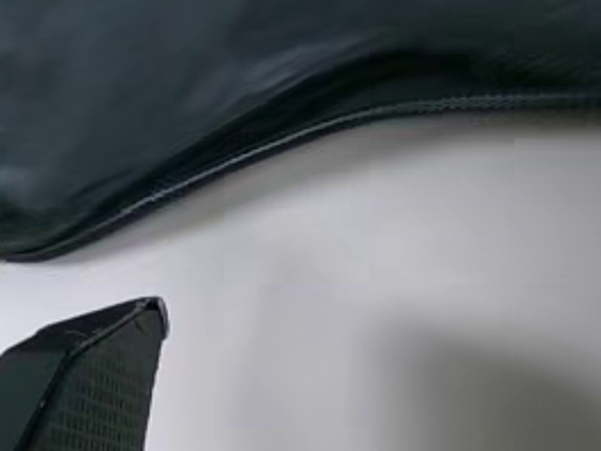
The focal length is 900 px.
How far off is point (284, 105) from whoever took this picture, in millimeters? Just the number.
148
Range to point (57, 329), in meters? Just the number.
0.088
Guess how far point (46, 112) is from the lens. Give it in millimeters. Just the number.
174
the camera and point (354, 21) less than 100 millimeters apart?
nope
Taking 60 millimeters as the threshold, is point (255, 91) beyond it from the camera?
yep
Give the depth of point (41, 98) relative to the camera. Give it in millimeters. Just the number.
176
